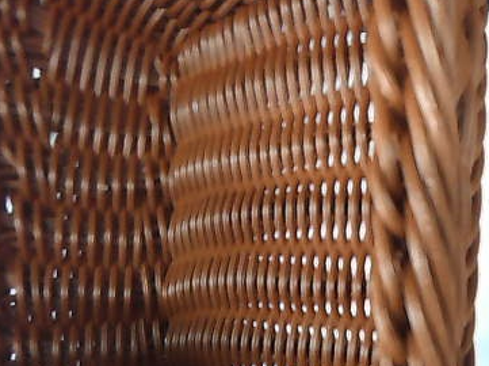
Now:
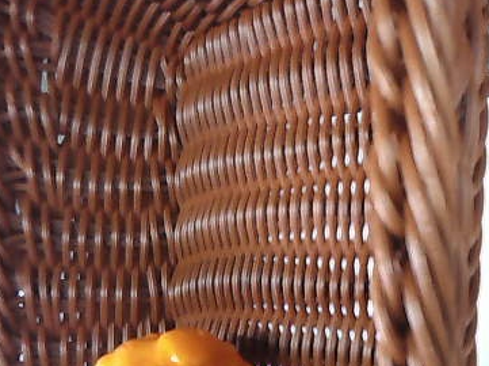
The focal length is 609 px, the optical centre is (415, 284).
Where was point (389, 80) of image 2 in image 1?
moved
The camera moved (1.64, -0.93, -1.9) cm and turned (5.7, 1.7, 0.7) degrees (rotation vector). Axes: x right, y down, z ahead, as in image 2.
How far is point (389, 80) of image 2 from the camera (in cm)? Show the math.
In image 1: it moved, so can't triangulate
Depth ≈ 10.4 cm
